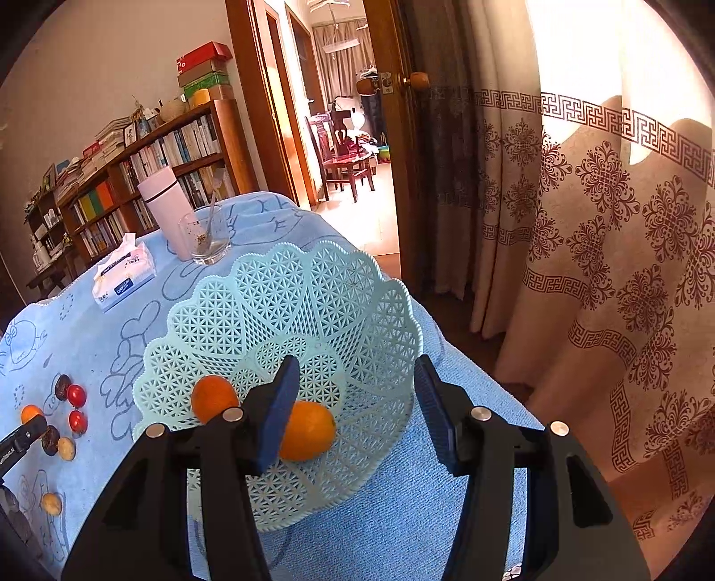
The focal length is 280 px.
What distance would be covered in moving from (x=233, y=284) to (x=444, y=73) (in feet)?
3.028

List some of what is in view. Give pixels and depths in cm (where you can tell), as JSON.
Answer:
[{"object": "patterned curtain", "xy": [604, 224]}, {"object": "basket", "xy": [313, 295], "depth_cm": 22.8}]

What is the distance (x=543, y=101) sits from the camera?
319 millimetres

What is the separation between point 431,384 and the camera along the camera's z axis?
0.094 m

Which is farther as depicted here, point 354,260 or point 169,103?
point 169,103

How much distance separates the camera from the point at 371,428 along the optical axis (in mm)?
136

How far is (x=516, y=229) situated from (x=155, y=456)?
2.795 ft

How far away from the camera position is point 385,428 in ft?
0.403

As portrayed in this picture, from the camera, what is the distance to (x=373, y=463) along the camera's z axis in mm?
101

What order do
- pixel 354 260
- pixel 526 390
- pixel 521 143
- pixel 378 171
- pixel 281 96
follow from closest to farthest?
pixel 354 260 < pixel 521 143 < pixel 526 390 < pixel 281 96 < pixel 378 171

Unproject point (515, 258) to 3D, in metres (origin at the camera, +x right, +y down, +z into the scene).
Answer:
(0.497, -0.105, 0.736)

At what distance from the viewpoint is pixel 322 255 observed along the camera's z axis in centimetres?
21.9

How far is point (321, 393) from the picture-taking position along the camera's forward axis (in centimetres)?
18.3

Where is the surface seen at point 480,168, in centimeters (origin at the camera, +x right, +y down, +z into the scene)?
(43.3, -42.8, 80.4)

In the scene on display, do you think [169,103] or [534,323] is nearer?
[534,323]

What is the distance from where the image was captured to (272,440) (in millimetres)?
77

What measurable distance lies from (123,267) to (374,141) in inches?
138.58

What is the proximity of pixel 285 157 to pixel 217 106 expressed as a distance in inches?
18.53
